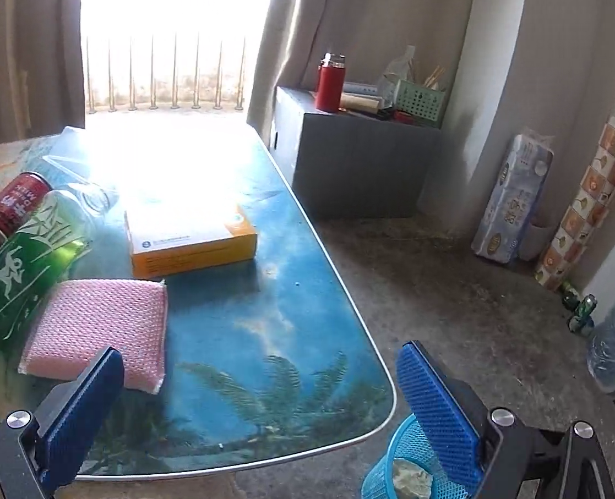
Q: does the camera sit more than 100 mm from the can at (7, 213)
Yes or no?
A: yes
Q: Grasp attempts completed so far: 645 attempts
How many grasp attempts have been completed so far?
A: 645 attempts
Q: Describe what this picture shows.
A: A gripper reaches over a blue patterned table holding a few household items, in a room with a concrete floor, a bright barred opening and a grey cabinet at the back.
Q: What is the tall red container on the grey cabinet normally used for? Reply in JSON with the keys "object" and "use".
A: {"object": "red flask", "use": "keeping drinks hot or cold"}
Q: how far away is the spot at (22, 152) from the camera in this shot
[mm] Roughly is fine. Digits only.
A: 417
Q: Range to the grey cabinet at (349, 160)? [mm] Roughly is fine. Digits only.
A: 1118
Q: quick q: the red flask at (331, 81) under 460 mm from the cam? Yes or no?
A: no
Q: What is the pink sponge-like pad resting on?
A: The pink pad is resting on the blue table.
